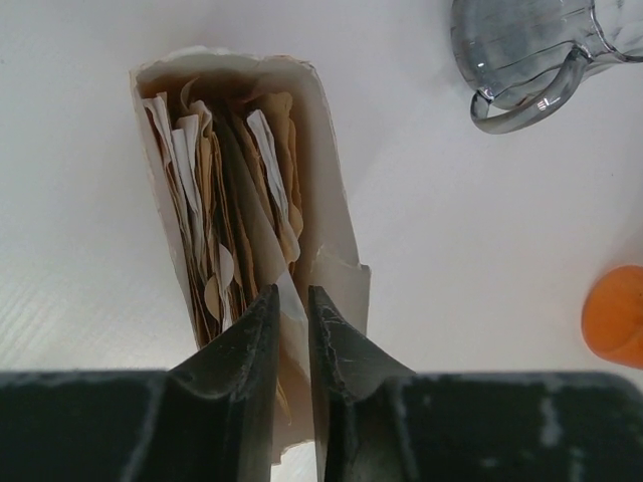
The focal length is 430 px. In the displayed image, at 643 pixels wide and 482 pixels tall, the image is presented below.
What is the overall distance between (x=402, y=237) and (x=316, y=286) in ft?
0.587

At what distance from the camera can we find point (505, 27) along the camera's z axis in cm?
25.5

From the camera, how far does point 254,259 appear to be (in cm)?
14.8

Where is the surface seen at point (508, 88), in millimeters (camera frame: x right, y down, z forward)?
(116, -95, 274)

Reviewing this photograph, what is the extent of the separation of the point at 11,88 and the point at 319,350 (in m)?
0.221

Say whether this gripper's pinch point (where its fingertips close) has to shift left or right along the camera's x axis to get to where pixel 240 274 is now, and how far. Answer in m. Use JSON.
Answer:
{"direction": "left", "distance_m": 0.019}

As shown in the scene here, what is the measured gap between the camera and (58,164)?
0.223 metres

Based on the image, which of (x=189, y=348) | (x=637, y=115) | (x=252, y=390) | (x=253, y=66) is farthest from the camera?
(x=637, y=115)

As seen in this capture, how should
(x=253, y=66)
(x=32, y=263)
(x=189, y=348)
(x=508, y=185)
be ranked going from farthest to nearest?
(x=508, y=185)
(x=189, y=348)
(x=32, y=263)
(x=253, y=66)

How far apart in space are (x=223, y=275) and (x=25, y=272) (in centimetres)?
14.8

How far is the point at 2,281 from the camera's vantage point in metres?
0.223

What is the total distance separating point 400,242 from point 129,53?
208mm

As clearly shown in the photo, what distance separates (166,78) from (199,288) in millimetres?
71

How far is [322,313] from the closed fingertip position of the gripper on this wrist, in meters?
0.037

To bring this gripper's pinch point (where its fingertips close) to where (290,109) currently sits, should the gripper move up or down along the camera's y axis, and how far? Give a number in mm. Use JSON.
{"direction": "up", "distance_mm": 59}

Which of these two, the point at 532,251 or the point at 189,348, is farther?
the point at 532,251

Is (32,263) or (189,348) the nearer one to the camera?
(32,263)

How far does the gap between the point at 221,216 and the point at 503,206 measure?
0.261 m

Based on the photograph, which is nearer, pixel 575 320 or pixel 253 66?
pixel 253 66

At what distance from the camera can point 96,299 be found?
24.3 centimetres

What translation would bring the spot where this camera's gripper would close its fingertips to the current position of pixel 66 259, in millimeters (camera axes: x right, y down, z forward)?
(-133, -8, 84)

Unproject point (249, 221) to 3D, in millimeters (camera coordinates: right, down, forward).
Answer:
(-24, -6, 143)

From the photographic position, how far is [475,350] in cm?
35.7

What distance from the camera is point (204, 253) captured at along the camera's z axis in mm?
149

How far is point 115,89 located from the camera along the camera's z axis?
227 mm

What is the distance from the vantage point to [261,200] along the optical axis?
0.137 meters

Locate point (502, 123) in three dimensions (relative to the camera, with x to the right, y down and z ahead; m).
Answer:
(0.103, -0.067, 0.251)
